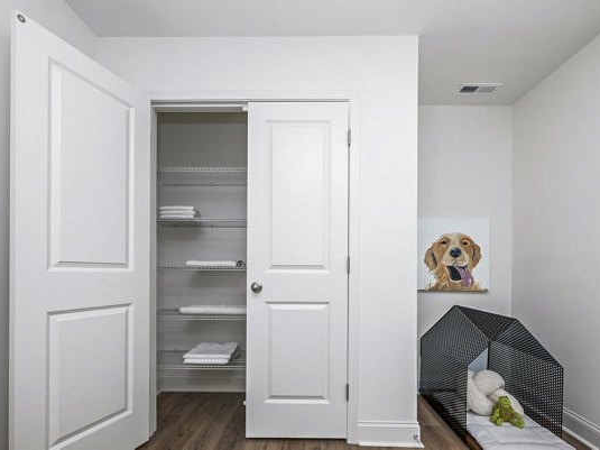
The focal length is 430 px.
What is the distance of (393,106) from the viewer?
8.65 feet

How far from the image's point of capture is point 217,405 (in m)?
3.31

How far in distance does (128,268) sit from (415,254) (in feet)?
5.53

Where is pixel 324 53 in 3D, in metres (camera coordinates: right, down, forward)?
(0.16, -1.07, 2.67)

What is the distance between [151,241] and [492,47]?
8.40ft

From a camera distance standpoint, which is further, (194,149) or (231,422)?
(194,149)

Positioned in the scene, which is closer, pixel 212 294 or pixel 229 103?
pixel 229 103

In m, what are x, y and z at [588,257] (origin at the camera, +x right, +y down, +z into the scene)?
(1.84, 0.21, 2.68)

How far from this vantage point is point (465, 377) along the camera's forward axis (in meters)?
2.64

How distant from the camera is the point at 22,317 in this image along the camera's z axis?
71.9 inches

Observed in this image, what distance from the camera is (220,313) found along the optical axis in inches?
123

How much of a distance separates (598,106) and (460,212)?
4.79 ft

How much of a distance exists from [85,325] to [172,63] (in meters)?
1.64

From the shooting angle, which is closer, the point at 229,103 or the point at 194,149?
the point at 229,103

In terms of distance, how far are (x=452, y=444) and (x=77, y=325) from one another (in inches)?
87.7

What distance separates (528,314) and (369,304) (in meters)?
1.68

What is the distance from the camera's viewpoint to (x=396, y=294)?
2616mm

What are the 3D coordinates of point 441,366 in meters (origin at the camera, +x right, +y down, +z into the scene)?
(1.05, 1.05, 3.15)

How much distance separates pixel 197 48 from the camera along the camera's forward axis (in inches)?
107

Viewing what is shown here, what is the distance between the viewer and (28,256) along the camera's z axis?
6.11 feet

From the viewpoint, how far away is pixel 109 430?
2279mm
